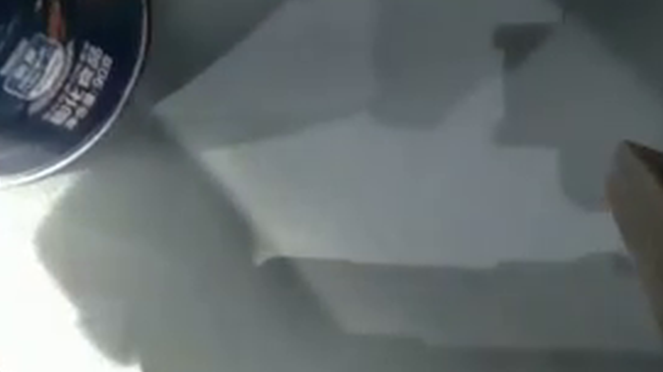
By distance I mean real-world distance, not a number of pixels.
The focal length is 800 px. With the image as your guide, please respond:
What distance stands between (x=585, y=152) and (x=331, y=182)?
0.180 feet

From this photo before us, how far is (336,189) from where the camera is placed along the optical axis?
0.588 feet

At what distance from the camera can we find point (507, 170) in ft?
0.587

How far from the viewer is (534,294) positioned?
175 mm

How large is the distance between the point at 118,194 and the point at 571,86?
0.339 ft

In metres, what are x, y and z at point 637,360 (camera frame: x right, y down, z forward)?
(0.062, 0.036, 0.172)

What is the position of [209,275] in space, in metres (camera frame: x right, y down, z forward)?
(-0.027, 0.020, 0.177)

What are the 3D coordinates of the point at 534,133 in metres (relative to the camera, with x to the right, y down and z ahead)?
(0.044, -0.011, 0.180)

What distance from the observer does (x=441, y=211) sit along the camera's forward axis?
17.8cm

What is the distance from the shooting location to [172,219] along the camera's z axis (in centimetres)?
17.9

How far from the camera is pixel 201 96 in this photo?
18.3 cm

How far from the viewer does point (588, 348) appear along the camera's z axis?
173mm

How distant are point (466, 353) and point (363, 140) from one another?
5.1 centimetres

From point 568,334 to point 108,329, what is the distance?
0.099 meters

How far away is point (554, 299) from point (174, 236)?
0.083 meters

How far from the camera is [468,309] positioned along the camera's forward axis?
0.573 feet

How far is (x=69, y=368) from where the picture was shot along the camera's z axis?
0.575ft

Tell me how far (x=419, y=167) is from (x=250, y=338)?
0.173ft
